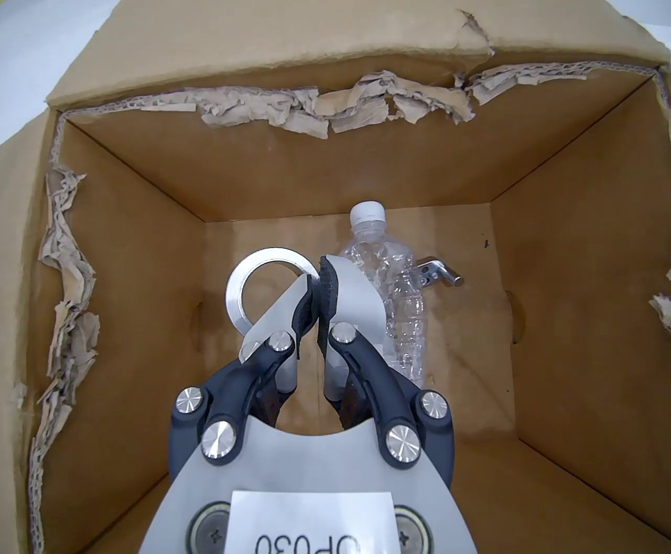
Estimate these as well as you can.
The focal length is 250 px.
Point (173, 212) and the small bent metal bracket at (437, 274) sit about 25 centimeters from each other.
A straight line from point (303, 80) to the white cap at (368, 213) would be 12 centimeters long.
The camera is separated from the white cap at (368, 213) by 21 centimeters.
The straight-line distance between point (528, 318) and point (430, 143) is 18 centimeters.
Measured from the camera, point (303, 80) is 11 centimeters away.
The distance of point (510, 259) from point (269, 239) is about 24 centimeters.
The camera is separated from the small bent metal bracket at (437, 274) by 22 centimeters.
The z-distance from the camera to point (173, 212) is 22 centimeters.
